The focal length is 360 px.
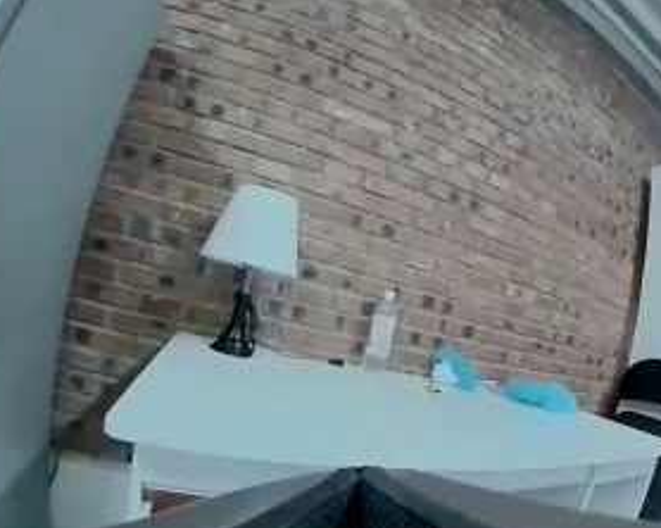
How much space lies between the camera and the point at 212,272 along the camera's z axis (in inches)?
35.47

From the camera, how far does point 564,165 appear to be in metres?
1.27

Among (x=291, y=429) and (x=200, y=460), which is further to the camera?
(x=291, y=429)

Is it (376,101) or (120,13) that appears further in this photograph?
(376,101)

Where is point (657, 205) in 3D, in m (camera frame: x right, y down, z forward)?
(1.559, -0.312, 1.342)

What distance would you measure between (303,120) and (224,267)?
46.3 cm

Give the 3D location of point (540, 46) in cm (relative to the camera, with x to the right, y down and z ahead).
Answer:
(87.9, -94.8, 127.5)

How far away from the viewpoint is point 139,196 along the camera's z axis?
85.3 centimetres

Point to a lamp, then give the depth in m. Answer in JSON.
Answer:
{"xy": [248, 248], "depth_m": 0.711}

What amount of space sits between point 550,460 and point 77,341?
1055 millimetres

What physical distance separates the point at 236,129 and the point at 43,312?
0.64m

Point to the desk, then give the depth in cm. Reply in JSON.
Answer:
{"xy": [348, 415], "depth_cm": 52.9}

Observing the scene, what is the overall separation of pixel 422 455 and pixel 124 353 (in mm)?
763

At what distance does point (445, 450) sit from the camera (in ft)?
1.47

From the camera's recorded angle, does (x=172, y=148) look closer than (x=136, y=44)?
No

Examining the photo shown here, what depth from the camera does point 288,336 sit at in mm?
952

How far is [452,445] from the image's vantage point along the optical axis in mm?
471

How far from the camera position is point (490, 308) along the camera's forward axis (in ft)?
3.76

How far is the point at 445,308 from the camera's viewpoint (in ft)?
3.59
